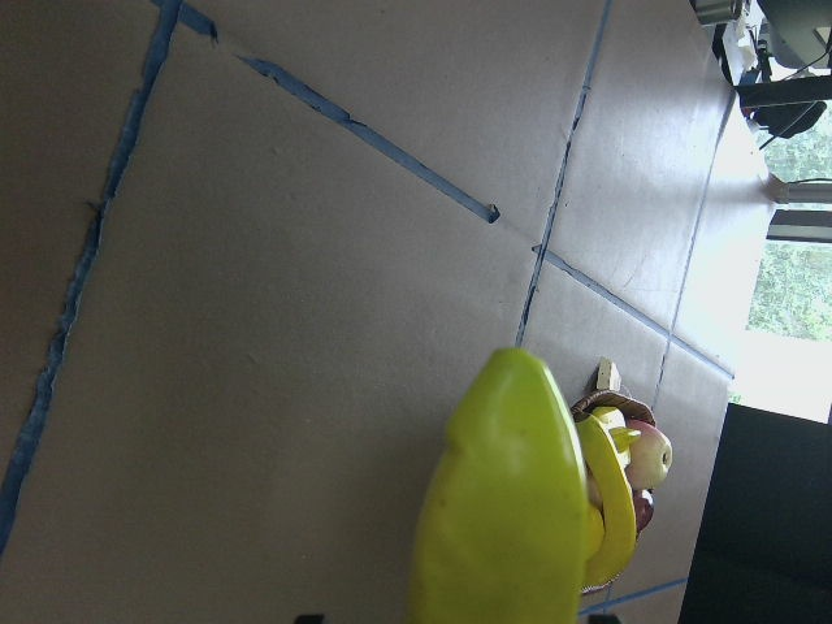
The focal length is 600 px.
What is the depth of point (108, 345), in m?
0.30
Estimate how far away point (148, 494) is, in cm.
33.2
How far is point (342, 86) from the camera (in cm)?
38.8
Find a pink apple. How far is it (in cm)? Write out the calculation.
Pixel: (651, 451)
Edge pixels: (648, 488), (649, 424)
Size in pixels = sqrt((649 - 648)**2 + (488 - 424)**2) = 64 px
Actual size ~ 7.4 cm
Distance = focal length * actual size / size in pixels = 600 * 7.4 / 64 = 69.4 cm
